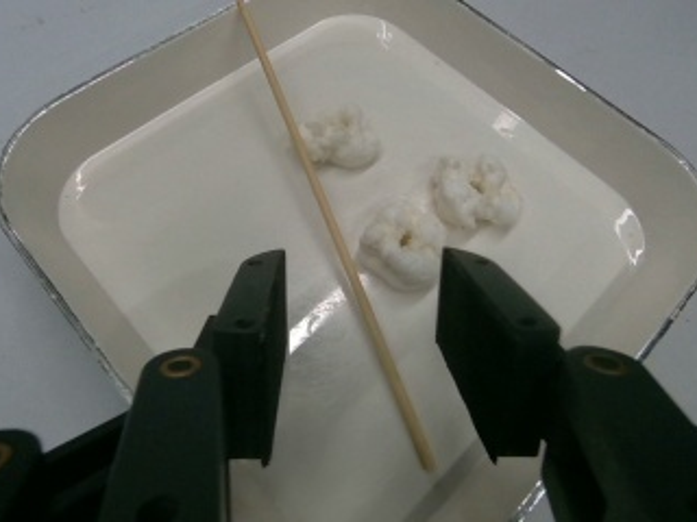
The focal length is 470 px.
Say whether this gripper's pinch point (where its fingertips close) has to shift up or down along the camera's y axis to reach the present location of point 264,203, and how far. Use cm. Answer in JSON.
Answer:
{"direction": "up", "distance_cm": 2.4}

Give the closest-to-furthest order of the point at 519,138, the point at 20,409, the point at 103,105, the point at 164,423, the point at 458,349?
the point at 164,423, the point at 458,349, the point at 20,409, the point at 103,105, the point at 519,138

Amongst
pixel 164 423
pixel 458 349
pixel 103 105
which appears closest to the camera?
pixel 164 423

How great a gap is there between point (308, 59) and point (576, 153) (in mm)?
94

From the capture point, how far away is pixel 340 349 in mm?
122

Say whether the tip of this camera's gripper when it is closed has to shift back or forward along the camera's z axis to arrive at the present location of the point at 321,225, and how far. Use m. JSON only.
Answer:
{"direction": "forward", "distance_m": 0.022}

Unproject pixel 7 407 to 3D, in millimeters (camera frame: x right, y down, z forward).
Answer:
(-82, 35, 107)

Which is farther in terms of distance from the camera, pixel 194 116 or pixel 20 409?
pixel 194 116

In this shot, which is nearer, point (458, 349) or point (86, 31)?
point (458, 349)

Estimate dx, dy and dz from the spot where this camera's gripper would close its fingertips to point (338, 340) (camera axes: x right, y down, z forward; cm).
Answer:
(-0.4, 1.3, 0.9)

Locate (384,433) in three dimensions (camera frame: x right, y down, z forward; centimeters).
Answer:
(0.8, 4.2, 11.4)

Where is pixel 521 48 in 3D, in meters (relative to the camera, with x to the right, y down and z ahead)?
(0.054, -0.067, 0.151)

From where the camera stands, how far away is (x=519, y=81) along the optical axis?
0.156 meters

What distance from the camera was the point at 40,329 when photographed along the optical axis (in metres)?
0.116

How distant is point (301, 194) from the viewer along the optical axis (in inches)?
5.51

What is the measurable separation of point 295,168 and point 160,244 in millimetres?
46

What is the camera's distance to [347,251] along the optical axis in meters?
0.133

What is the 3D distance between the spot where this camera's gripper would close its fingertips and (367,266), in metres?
0.020

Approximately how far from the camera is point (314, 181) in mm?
141

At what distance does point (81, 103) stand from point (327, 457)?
116 millimetres

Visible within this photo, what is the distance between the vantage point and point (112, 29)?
163 millimetres

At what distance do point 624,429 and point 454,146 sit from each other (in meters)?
0.113

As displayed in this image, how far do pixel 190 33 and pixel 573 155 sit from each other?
12.6 centimetres

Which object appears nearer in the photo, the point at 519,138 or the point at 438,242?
the point at 438,242

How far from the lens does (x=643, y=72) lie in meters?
0.182

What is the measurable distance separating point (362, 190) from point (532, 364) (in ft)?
0.281

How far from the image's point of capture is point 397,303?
129 mm
